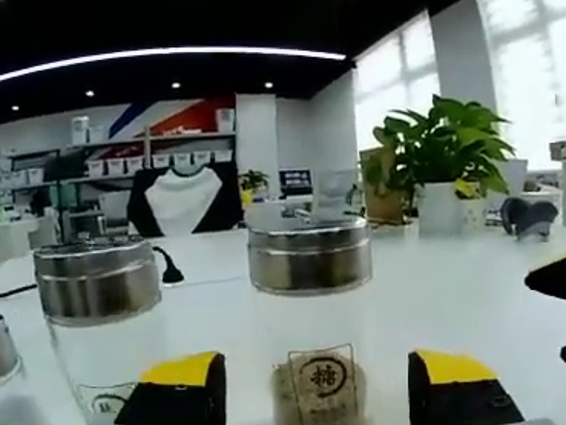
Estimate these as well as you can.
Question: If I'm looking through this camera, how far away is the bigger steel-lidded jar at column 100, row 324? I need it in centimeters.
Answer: approximately 9.6 cm

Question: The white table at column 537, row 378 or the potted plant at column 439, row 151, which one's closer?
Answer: the white table

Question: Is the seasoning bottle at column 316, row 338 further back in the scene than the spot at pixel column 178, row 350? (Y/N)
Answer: N

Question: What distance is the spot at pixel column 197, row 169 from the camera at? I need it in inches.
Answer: approximately 48.7 in

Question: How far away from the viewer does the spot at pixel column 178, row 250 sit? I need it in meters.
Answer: approximately 0.784 m

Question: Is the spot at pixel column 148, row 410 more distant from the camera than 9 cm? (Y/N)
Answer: N

